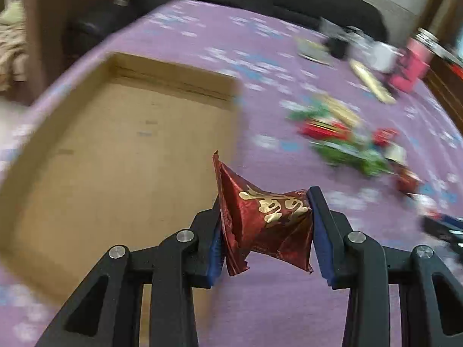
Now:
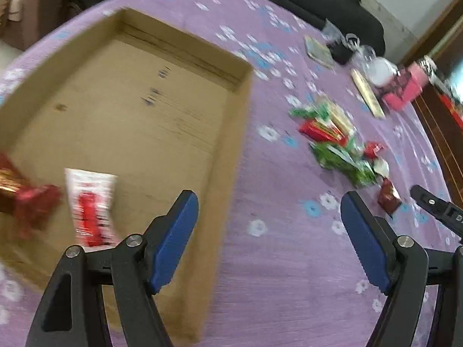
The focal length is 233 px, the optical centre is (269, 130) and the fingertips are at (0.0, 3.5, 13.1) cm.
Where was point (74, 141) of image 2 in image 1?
[83, 180]
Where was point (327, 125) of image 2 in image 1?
[328, 122]
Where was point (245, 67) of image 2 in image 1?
[234, 83]
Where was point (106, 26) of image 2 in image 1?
[99, 73]
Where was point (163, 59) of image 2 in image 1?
[155, 92]
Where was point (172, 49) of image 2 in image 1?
[162, 81]
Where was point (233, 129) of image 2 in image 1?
[227, 144]
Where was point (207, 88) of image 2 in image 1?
[199, 110]
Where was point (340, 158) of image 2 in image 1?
[342, 152]
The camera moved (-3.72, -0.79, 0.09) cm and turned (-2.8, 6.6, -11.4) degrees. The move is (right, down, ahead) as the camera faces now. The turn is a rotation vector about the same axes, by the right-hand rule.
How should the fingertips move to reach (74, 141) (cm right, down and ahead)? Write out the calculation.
Same point in image 1: (83, 180)
Lens distortion: too large to triangulate
Estimated depth ≈ 14.5 cm
Right of the camera ≈ -16.4 cm
Down from the camera ≈ 0.9 cm
Offset = (right, down, depth) − fingertips = (-16.4, 0.9, 14.5) − (0.0, 3.5, 13.1) = (-16.4, -2.6, 1.4) cm
If I closed now, would that point be between the fingertips? no
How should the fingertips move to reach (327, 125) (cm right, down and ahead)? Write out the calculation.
Same point in image 1: (328, 122)
Lens distortion: small
Corrected for the turn = (328, 122) rotated by (2.8, -6.6, 11.4) degrees = (302, 120)
Parallax in x = 302 − 327 = -25 px
Pixels from centre = 302 − 269 = 33 px
Depth = (focal length × move right − pixels from centre × move ahead) ÷ parallax = (233 × (-3.72) − 33 × 0.09) ÷ (-25) = (-866.76 − 2.97) ÷ (-25) = -869.73 ÷ (-25) = 34.8 cm
Right of the camera ≈ 8.9 cm
Down from the camera ≈ -0.8 cm
Offset = (right, down, depth) − fingertips = (8.9, -0.8, 34.8) − (0.0, 3.5, 13.1) = (8.9, -4.3, 21.7) cm
If I closed now, would that point be between the fingertips? no
